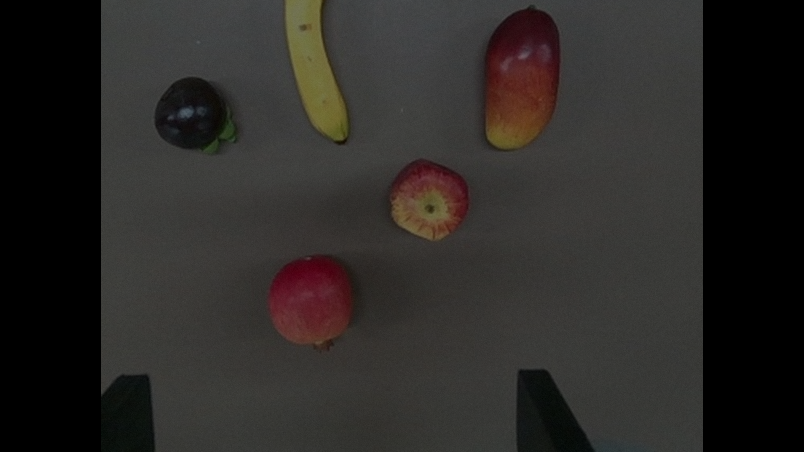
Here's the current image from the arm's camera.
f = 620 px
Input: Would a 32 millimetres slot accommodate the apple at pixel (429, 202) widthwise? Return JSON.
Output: {"estimate": false}
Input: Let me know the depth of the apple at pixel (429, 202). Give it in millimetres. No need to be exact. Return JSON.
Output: {"estimate_mm": 524}
